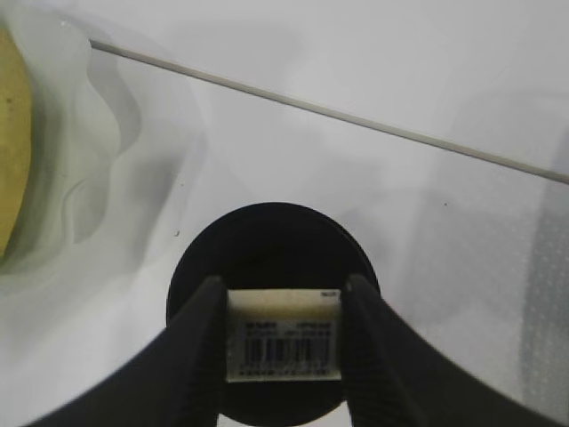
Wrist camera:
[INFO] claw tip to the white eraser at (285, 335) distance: 15 mm
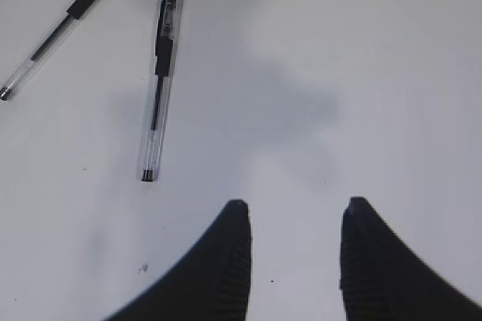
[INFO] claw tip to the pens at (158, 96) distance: 262 mm
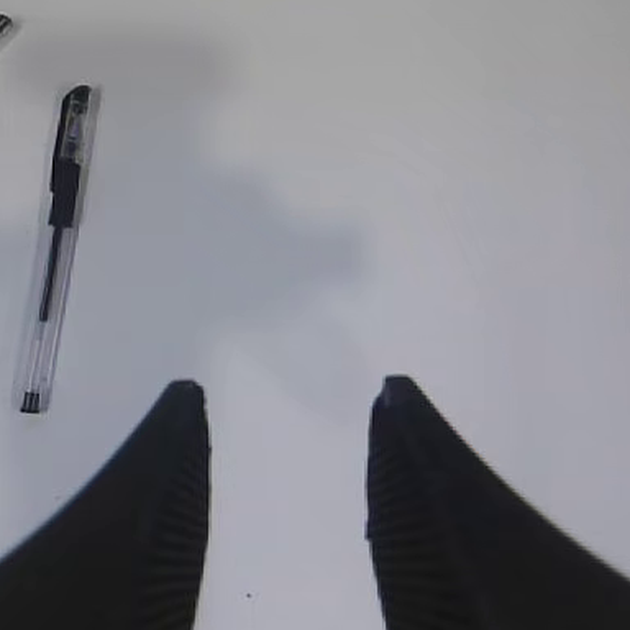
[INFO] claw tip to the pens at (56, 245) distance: 266 mm
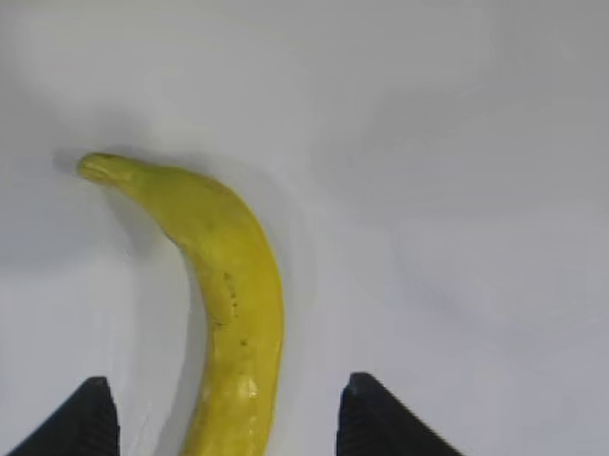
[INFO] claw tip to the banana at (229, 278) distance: 120 mm
